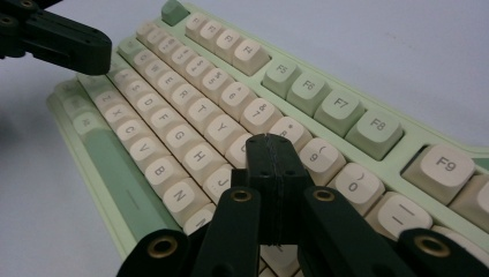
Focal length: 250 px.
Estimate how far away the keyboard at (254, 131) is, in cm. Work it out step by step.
True size ≈ 22.3 cm
Edges: (59, 127), (446, 136)
Size in the image = √((446 - 59)² + (136 - 127)²) = 387 px
Distance = focal length × true size / size in the image = 250 × 22.3 / 387 = 14.4 cm
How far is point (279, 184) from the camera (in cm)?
7.2
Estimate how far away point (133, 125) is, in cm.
14.8
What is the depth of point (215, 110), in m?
0.140
